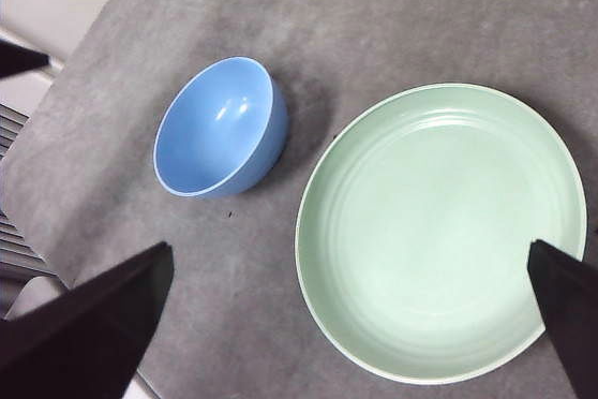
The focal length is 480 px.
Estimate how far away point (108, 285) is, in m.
0.10
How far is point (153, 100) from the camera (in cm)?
59.0
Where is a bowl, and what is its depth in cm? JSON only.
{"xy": [219, 128], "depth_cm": 48.9}
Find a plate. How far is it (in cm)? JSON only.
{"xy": [440, 230], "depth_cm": 33.1}
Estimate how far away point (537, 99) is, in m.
0.34
